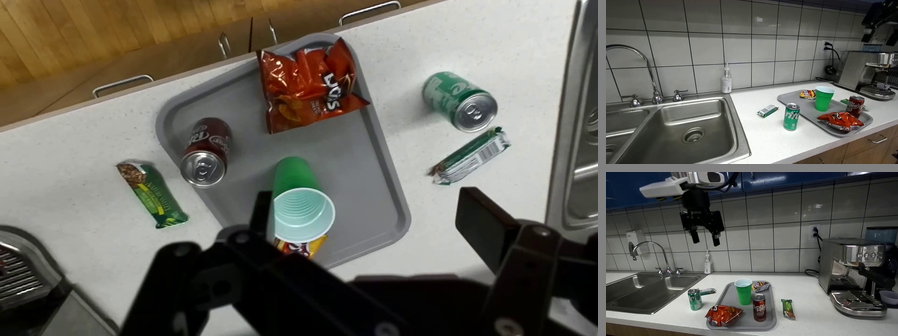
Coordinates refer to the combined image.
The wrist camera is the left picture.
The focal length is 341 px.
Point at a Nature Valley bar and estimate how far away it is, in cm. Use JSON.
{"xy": [154, 193], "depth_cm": 52.3}
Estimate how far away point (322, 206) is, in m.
0.489
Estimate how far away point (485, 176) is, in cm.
61.3
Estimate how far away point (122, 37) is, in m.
1.217
